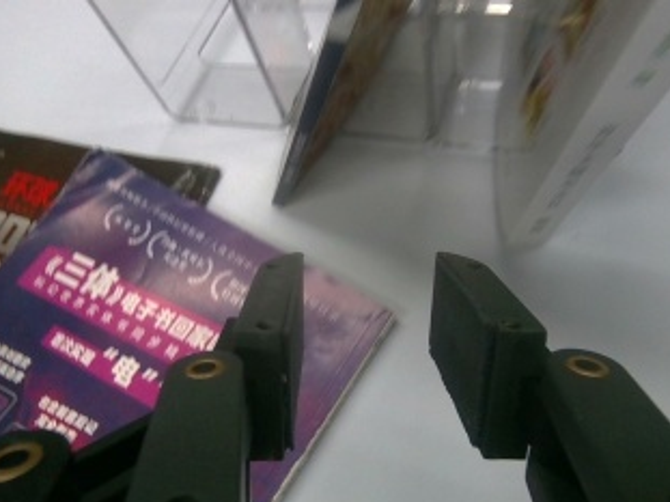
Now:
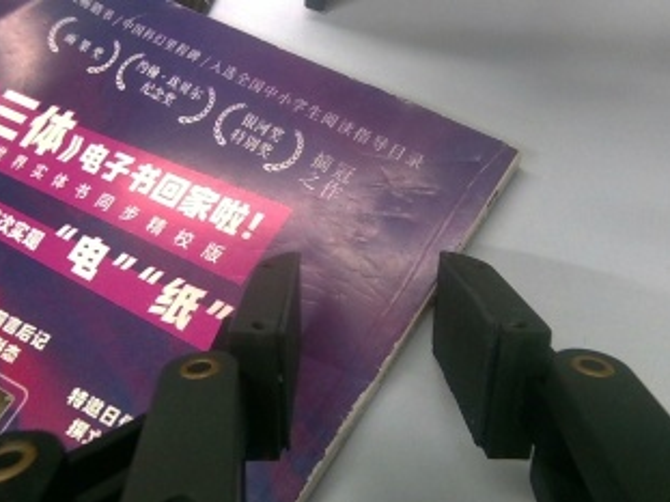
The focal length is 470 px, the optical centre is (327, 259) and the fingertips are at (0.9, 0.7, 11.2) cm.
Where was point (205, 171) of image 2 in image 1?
[204, 315]
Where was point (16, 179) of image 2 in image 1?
[77, 316]
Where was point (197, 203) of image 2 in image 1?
[198, 337]
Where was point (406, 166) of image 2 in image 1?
[328, 319]
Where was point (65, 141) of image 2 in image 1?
[111, 289]
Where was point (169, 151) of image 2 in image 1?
[181, 301]
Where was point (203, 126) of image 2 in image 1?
[204, 285]
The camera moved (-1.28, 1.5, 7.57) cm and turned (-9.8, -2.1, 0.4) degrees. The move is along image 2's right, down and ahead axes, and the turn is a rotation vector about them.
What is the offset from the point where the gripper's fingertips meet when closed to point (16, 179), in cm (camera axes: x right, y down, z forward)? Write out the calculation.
Same point in image 1: (77, 316)
Lens distortion: small
Corrected for the turn = (77, 316) rotated by (9.8, 2.1, -0.4) degrees = (100, 237)
Shift in x = 100 - 16 = 84 px
Pixels from centre = 100 - 327 = -227 px
Depth = (focal length * move right - pixels from centre * move ahead) / shift = (470 * (-1.28) - (-227) * 7.57) / 84 = (-601.6 - (-1718.39)) / 84 = 1116.79 / 84 = 13.3 cm
Right of the camera = (x - centre x) * depth / focal length = (16 - 327) * 13.3 / 470 = -8.8 cm
Down from the camera = (y - centre y) * depth / focal length = (179 - 259) * 13.3 / 470 = -2.3 cm
From the fingertips = (right, down, depth) - fingertips = (-8.8, -2.3, 13.3) - (0.9, 0.7, 11.2) = (-9.7, -3.0, 2.1) cm
Between the fingers? no
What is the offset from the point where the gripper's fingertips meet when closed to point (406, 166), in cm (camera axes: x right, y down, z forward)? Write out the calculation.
Same point in image 1: (328, 319)
Lens distortion: small
Corrected for the turn = (328, 319) rotated by (9.8, 2.1, -0.4) degrees = (345, 238)
Shift in y = 238 - 166 = 72 px
Pixels from centre = 238 - 259 = -21 px
Depth = (focal length * move down - pixels from centre * move ahead) / shift = (470 * 1.5 - (-21) * 7.57) / 72 = (705 - (-158.97)) / 72 = 863.97 / 72 = 12.0 cm
Right of the camera = (x - centre x) * depth / focal length = (406 - 327) * 12.0 / 470 = 2.0 cm
Down from the camera = (y - centre y) * depth / focal length = (166 - 259) * 12.0 / 470 = -2.4 cm
From the fingertips = (right, down, depth) - fingertips = (2.0, -2.4, 12.0) - (0.9, 0.7, 11.2) = (1.1, -3.1, 0.8) cm
Between the fingers? no
